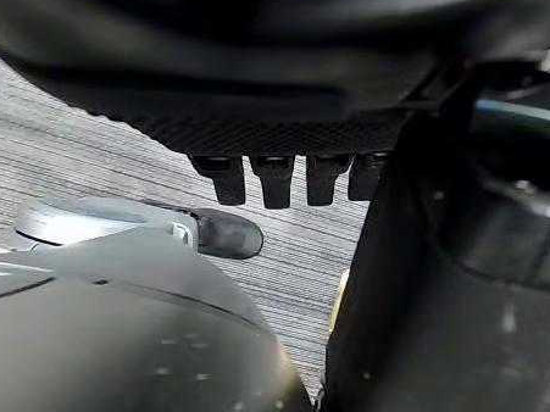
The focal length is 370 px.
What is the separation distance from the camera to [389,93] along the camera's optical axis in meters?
0.054

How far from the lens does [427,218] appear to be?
46 millimetres

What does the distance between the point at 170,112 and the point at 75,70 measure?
0.052 feet

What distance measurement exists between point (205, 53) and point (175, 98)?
0.50 inches

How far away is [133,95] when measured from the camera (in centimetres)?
6.1

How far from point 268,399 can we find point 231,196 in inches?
4.15

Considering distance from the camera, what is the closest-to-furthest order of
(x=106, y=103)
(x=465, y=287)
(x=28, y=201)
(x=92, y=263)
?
(x=465, y=287) < (x=106, y=103) < (x=92, y=263) < (x=28, y=201)

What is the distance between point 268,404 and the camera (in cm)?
7.2

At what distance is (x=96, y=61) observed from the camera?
0.054 metres

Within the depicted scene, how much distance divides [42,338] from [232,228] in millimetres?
471

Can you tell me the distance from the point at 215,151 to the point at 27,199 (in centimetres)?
55.6

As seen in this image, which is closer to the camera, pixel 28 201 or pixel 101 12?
pixel 101 12

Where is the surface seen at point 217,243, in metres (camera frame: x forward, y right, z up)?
(0.545, -0.083, -0.056)

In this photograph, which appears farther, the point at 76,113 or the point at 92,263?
the point at 76,113

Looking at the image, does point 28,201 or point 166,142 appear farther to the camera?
point 28,201

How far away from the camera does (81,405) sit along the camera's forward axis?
62mm

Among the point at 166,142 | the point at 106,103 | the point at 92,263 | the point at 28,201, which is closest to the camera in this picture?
the point at 106,103

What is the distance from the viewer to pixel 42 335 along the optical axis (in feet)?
0.259

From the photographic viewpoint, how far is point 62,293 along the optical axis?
0.101 m

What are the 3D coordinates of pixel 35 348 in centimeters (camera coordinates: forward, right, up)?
(7.5, -4.8, -2.9)

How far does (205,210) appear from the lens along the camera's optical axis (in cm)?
56.5

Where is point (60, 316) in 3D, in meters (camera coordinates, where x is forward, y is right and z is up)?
(0.088, -0.051, -0.026)

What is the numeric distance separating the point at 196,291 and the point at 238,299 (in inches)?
0.98
